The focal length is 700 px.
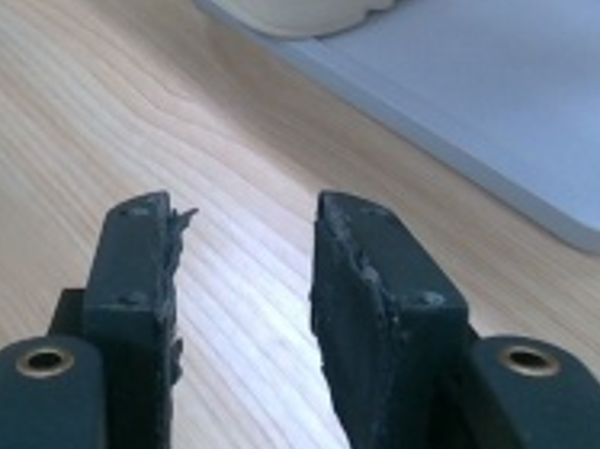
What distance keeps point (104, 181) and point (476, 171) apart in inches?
5.64

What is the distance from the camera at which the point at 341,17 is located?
0.973 feet

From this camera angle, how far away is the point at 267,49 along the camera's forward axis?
315 millimetres

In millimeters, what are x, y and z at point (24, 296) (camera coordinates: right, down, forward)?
(-103, 27, 249)

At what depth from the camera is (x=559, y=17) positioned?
299 mm

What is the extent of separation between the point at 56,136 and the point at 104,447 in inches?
10.21

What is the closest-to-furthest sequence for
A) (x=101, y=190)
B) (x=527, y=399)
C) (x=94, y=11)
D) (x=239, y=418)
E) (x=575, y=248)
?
(x=527, y=399) → (x=239, y=418) → (x=575, y=248) → (x=101, y=190) → (x=94, y=11)

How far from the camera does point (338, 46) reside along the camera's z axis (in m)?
0.301

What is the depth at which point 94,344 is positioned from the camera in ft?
0.244

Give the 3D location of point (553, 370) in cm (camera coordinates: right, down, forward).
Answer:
(2.5, 1.5, 7.5)

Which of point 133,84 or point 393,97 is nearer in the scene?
point 393,97

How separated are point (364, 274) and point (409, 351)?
0.012 meters

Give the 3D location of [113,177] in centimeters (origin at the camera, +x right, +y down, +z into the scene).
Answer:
(-7.7, -1.9, 28.0)

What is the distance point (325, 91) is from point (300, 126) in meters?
0.022

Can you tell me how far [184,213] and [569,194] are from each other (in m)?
0.134

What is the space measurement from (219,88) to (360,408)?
0.775ft

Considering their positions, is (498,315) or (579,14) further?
(579,14)

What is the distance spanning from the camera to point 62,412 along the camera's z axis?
0.062m

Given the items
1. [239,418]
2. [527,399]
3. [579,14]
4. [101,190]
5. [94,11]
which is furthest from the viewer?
[94,11]

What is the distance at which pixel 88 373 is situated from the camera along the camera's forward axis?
6.7cm

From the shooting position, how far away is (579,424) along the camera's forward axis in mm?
67

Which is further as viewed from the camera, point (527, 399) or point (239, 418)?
point (239, 418)

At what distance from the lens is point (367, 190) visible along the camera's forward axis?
26.7 cm
